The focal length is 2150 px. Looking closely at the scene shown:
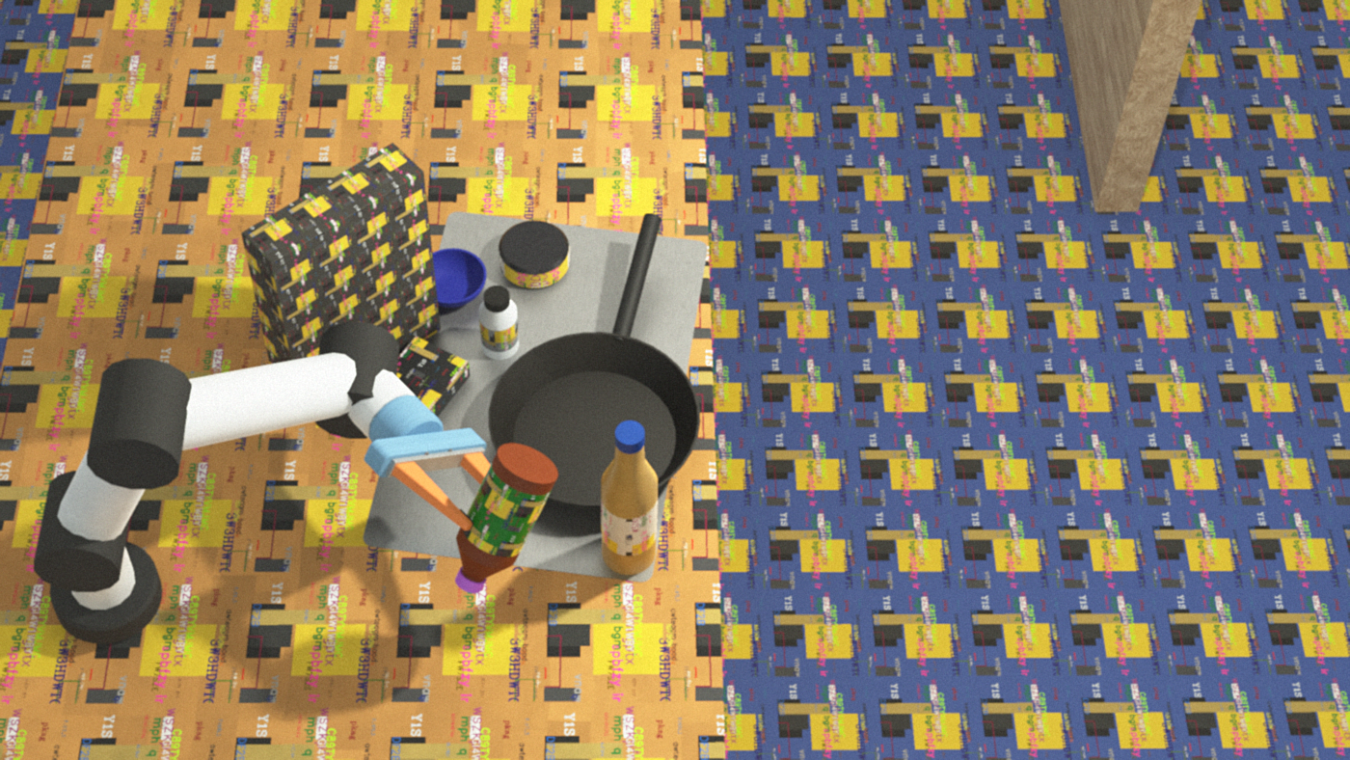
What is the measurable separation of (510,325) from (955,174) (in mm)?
1674

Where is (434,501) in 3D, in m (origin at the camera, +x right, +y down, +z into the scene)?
(-0.245, 0.123, 2.185)

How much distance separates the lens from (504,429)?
2.44 meters

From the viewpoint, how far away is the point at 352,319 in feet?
7.91

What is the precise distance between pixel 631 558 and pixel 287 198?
69.1 centimetres

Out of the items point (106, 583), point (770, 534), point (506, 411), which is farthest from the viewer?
point (770, 534)

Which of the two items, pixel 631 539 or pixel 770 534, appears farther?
pixel 770 534

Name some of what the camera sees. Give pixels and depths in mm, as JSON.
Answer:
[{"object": "box", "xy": [431, 373], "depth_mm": 2478}]

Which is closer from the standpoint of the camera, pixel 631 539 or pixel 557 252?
pixel 631 539

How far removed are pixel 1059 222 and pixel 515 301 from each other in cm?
160.7

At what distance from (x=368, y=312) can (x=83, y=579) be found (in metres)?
0.44

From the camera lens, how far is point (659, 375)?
249.0 cm

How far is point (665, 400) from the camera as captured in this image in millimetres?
2488

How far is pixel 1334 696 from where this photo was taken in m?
3.34

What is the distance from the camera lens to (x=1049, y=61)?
4.14m

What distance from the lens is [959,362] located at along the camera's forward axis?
371.2 centimetres

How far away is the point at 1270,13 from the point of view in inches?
166.79

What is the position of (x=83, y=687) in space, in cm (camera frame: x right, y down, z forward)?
(-62.3, 32.3, 226.3)
